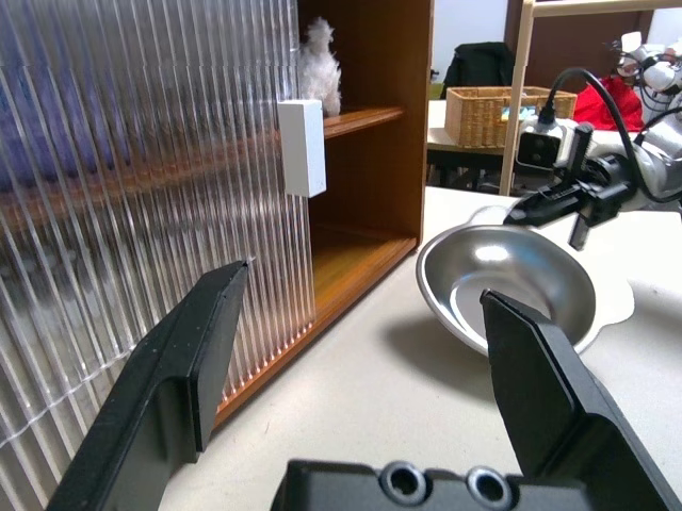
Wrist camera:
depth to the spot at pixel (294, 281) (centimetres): 29.3
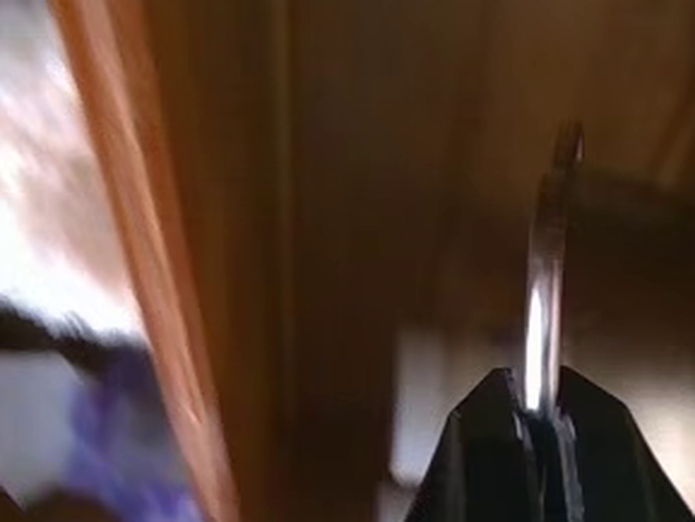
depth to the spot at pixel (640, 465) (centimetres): 8.4
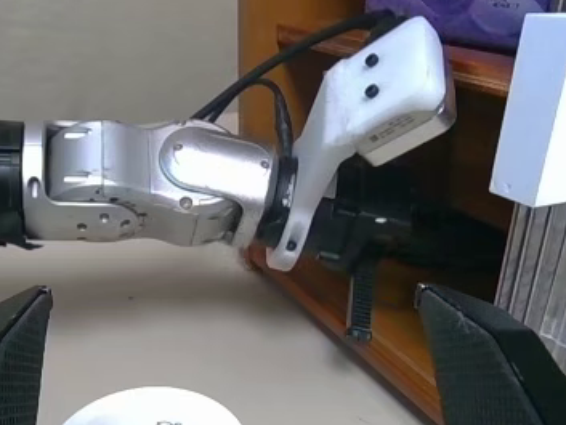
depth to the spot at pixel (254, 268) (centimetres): 42.9
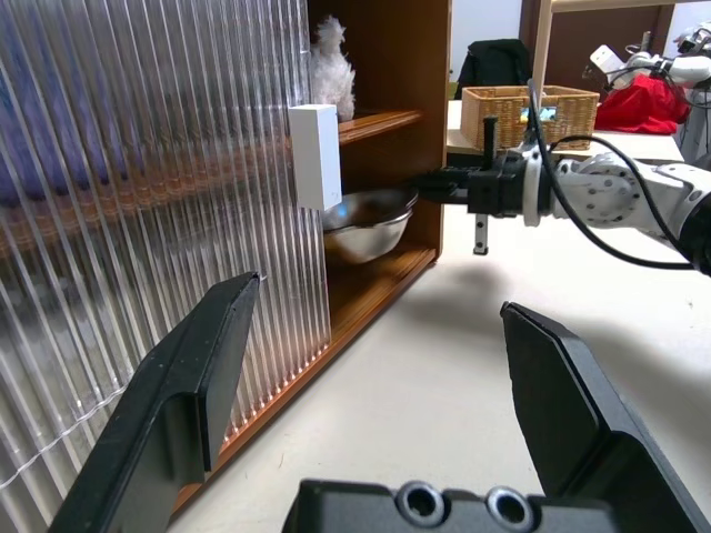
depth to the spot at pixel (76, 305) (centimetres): 16.1
